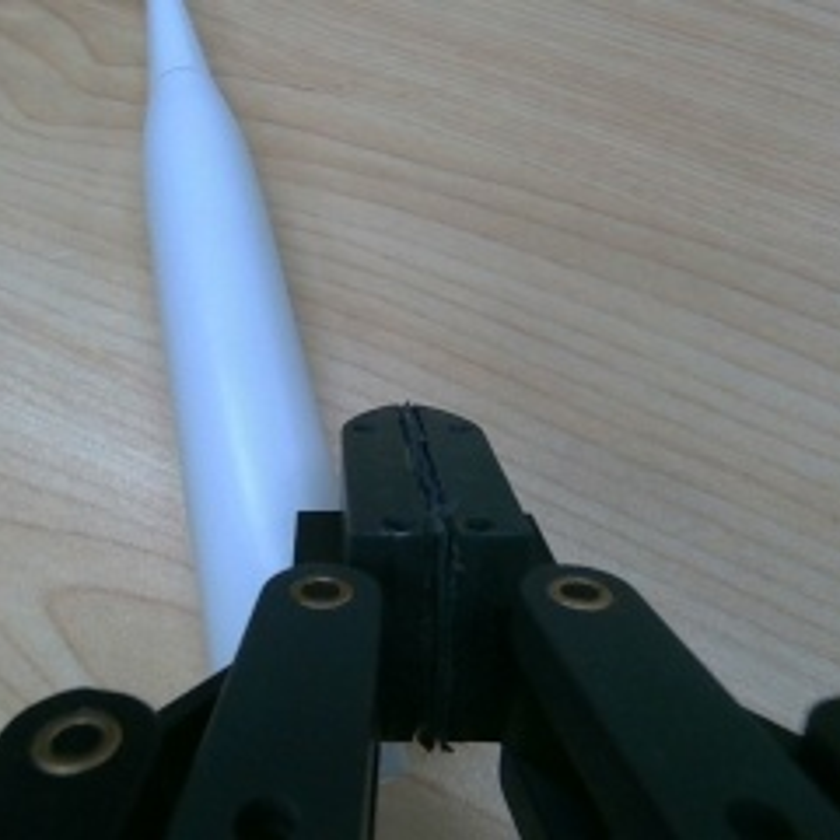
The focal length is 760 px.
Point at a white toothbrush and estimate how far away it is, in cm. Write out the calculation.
Position in the image: (232, 379)
Opposite edges: (166, 336), (291, 319)
Span in pixels = sqrt((291 - 166)**2 + (336 - 319)**2) = 126 px
Actual span ~ 2.4 cm
Distance from the camera = focal length * actual span / span in pixels = 760 * 2.4 / 126 = 14.5 cm
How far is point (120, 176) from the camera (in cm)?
18.1
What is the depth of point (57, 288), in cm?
16.6
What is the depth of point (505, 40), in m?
0.193
